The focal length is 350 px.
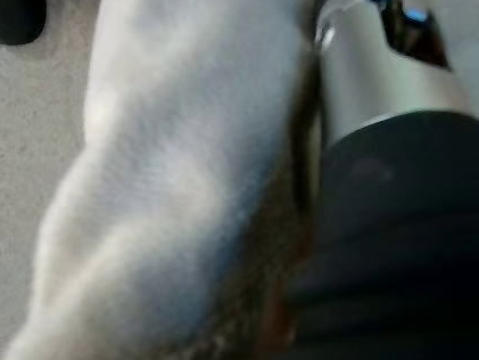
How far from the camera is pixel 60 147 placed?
0.369 metres

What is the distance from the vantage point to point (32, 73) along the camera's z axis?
1.135ft

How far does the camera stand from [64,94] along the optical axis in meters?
0.358

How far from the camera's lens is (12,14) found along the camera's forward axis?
12.84 inches

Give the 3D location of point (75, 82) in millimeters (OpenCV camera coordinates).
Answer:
(-167, -99, 358)

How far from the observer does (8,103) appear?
13.66 inches

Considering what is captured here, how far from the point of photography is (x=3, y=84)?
34.2cm

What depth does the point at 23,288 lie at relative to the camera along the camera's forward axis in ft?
1.295

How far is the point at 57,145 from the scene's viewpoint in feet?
1.207

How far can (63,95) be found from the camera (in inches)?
14.10
